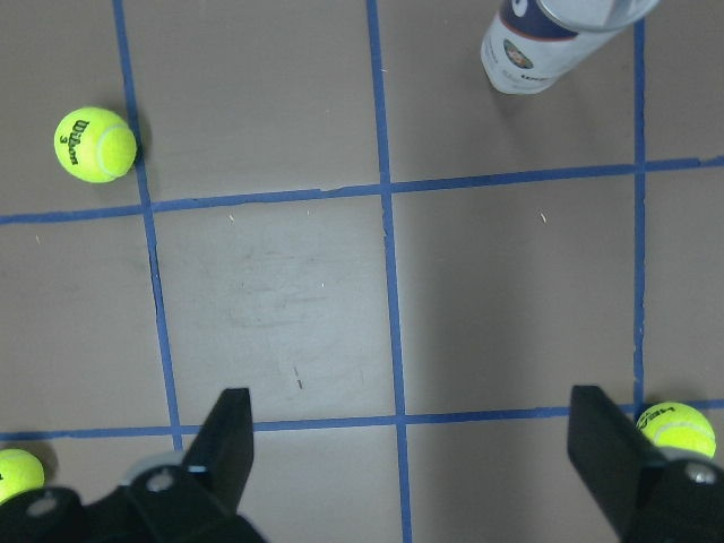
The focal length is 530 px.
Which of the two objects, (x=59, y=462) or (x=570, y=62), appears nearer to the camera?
(x=570, y=62)

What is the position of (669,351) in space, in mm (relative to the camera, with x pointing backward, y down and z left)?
(-517, 80, -292)

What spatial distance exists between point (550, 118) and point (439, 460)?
0.355 m

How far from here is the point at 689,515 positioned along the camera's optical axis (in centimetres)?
8.5

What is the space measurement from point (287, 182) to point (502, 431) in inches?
12.95

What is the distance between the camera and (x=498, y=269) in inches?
20.20

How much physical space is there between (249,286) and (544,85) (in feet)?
1.076

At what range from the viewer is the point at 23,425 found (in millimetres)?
563

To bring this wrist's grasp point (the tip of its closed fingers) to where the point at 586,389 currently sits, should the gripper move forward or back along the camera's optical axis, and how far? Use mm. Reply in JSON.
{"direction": "back", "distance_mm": 22}

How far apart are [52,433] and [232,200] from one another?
32.1 cm

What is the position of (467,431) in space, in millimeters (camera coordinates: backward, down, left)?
(-539, 165, -98)

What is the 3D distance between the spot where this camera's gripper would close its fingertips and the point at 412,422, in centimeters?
40.1

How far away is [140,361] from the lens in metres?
0.545

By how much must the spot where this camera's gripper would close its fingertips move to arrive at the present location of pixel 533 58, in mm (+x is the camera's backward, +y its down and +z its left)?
(-209, -186, -102)

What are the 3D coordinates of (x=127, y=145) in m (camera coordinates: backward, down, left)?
(-0.479, -0.113, 0.221)

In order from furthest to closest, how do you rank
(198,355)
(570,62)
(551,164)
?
(198,355), (551,164), (570,62)

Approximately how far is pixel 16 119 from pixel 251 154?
0.767ft

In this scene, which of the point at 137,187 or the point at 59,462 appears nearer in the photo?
the point at 137,187

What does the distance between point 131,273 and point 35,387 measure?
0.167m

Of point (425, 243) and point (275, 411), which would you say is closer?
point (425, 243)

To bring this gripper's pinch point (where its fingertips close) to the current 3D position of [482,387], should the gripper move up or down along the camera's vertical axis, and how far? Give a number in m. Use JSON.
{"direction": "down", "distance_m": 0.080}

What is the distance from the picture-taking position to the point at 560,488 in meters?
0.543

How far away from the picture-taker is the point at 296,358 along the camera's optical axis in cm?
53.6

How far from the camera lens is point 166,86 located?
501mm

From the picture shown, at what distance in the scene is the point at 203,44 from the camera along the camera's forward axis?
494mm

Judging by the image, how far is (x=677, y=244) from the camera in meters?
0.501

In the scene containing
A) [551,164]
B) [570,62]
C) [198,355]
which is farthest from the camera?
[198,355]
